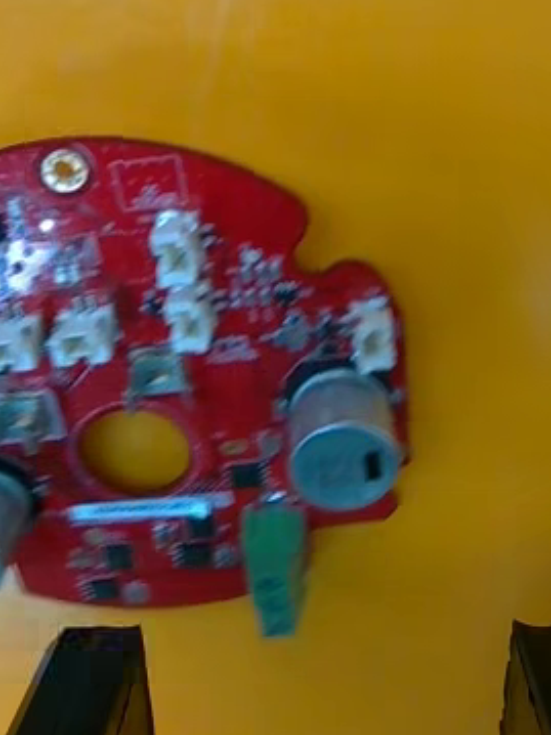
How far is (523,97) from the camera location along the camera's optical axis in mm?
119

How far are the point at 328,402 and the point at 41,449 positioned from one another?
0.165 feet

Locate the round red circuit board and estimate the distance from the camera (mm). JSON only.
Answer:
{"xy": [128, 394], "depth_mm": 136}

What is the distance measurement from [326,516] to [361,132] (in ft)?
0.23

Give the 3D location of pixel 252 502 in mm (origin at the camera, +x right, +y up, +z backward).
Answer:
(-4, -23, -146)

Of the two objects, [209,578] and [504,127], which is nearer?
[504,127]

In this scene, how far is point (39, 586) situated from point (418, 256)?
0.301 feet

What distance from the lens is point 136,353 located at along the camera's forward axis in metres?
0.13

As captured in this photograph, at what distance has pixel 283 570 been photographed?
143 mm

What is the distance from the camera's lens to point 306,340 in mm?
132

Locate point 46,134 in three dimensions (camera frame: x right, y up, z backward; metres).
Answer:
(-0.036, 0.036, -0.125)

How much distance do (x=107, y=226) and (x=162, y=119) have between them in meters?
0.02

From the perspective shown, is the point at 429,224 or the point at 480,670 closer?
the point at 429,224

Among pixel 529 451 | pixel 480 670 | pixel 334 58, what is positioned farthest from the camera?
pixel 480 670

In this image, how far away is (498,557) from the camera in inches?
6.11

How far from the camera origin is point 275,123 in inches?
4.83

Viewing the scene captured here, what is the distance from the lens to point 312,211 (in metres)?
0.13

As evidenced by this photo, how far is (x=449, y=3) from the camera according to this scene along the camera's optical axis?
0.374ft
